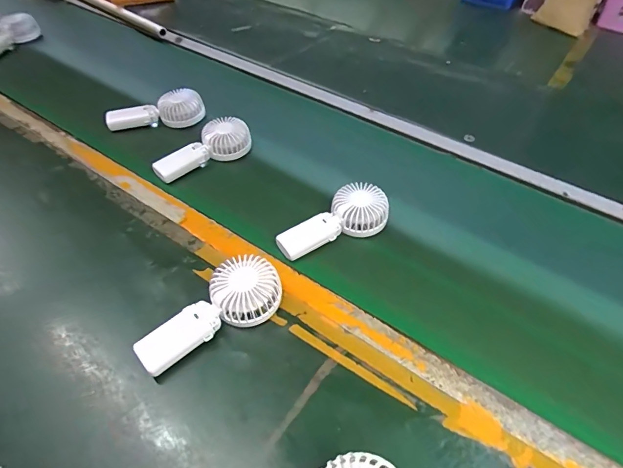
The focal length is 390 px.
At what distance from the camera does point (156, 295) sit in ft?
1.670

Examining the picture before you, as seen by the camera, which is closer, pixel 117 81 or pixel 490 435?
pixel 490 435

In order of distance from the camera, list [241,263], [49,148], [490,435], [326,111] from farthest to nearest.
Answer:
[326,111] → [49,148] → [241,263] → [490,435]

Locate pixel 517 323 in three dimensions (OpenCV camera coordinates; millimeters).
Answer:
(281, 123, 535)

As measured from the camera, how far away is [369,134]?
80.7 centimetres

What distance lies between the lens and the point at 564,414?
1.498 feet

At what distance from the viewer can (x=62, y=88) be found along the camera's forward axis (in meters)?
0.918

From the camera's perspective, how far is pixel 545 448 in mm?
408

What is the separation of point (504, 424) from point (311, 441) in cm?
21.0

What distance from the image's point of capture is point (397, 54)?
1.059 m

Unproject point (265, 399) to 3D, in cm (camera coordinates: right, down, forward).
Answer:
(-5.0, 17.8, 42.4)

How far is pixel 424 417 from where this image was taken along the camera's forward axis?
16.71 inches

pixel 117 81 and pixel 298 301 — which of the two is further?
pixel 117 81

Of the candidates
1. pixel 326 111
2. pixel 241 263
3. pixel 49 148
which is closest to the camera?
pixel 241 263

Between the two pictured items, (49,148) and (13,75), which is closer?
(49,148)

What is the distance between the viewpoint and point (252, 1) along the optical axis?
120.7 cm

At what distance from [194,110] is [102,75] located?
1.213 ft

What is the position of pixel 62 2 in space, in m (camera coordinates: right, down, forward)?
(-0.669, -0.620, 1.052)

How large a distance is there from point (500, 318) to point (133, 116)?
2.337 ft

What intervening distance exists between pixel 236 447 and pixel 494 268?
0.441m

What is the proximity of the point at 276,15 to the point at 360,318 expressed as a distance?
38.95 inches

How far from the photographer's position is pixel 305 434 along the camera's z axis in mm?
404

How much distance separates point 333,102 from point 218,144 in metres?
0.302
